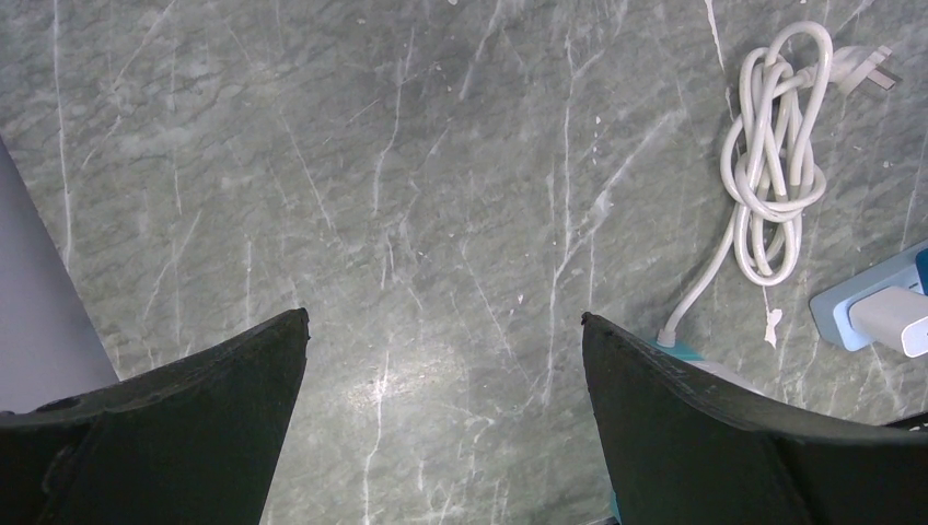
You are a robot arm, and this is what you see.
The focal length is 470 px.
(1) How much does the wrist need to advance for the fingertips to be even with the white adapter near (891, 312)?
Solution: ~10.3 cm
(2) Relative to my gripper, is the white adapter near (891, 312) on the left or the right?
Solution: Right
